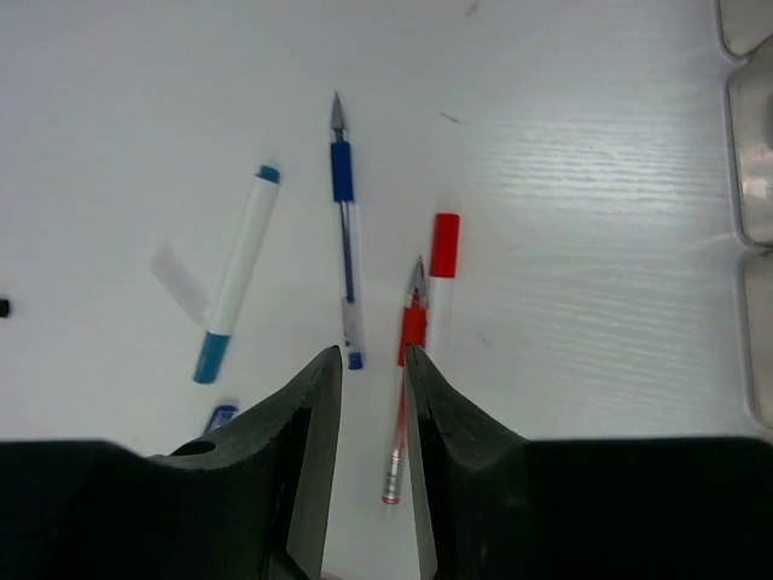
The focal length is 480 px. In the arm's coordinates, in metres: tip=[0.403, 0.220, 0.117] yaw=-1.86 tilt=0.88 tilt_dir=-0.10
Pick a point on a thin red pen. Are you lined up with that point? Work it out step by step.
Thin red pen: at (413, 325)
Spot straight below the gripper: (418, 330)
Error right in the picture ≈ -0.003 m
Error up in the picture ≈ 0.002 m
Picture right, in the arm's axes = (cos(yaw), sin(yaw)) = (cos(-1.86), sin(-1.86)) = (-0.285, -0.958)
Picture up, in the arm's axes = (-sin(yaw), cos(yaw)) = (0.958, -0.285)
Move = error right * picture right + error up * picture up = -0.003 * (-0.285, -0.958) + 0.002 * (0.958, -0.285) = (0.003, 0.002) m
Target = tip + move = (0.403, 0.220) + (0.003, 0.002) = (0.406, 0.222) m
Distance to move = sqrt(0.003^2 + 0.002^2) = 0.004 m
Lined up (within 0.02 m)? 0.004 < 0.02, so yes
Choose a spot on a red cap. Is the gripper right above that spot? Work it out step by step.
Red cap: at (443, 272)
Spot straight below the gripper: (418, 330)
Error right in the picture ≈ 0.012 m
Error up in the picture ≈ 0.027 m
Picture right, in the arm's axes = (cos(yaw), sin(yaw)) = (cos(-1.86), sin(-1.86)) = (-0.285, -0.958)
Picture up, in the arm's axes = (-sin(yaw), cos(yaw)) = (0.958, -0.285)
Move = error right * picture right + error up * picture up = 0.012 * (-0.285, -0.958) + 0.027 * (0.958, -0.285) = (0.022, -0.019) m
Target = tip + move = (0.403, 0.220) + (0.022, -0.019) = (0.425, 0.201) m
Distance to move = sqrt(0.022^2 + (-0.019)^2) = 0.029 m
Lined up (within 0.02 m)? 0.029 >= 0.02, so no
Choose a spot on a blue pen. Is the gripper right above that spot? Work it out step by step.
Blue pen: at (347, 254)
Spot straight below the gripper: (418, 330)
Error right in the picture ≈ -0.036 m
Error up in the picture ≈ 0.038 m
Picture right, in the arm's axes = (cos(yaw), sin(yaw)) = (cos(-1.86), sin(-1.86)) = (-0.285, -0.958)
Picture up, in the arm's axes = (-sin(yaw), cos(yaw)) = (0.958, -0.285)
Move = error right * picture right + error up * picture up = -0.036 * (-0.285, -0.958) + 0.038 * (0.958, -0.285) = (0.047, 0.024) m
Target = tip + move = (0.403, 0.220) + (0.047, 0.024) = (0.450, 0.244) m
Distance to move = sqrt(0.047^2 + 0.024^2) = 0.053 m
Lined up (within 0.02 m)? 0.053 >= 0.02, so no
